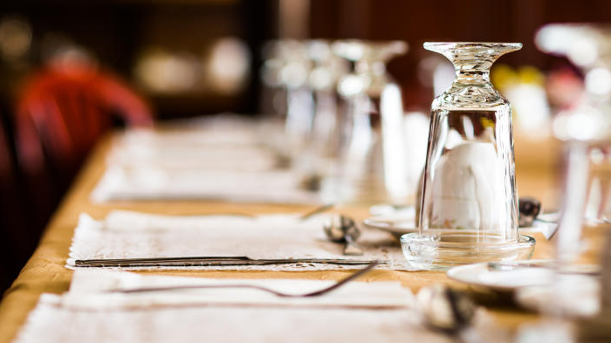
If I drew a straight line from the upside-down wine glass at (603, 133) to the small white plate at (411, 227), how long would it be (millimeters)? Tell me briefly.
Estimated: 304 mm.

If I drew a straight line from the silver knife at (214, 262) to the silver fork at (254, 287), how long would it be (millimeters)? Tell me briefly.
Estimated: 108 mm.

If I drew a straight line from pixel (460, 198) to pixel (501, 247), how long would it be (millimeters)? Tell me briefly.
Estimated: 44 mm.

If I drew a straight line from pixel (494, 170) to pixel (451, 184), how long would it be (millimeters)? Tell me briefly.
Estimated: 31 mm.

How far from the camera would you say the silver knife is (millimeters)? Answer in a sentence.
That's 1045 mm.

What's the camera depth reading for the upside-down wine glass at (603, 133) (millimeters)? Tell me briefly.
Looks like 865 mm.

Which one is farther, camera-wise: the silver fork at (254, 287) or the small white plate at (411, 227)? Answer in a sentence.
The small white plate is farther.

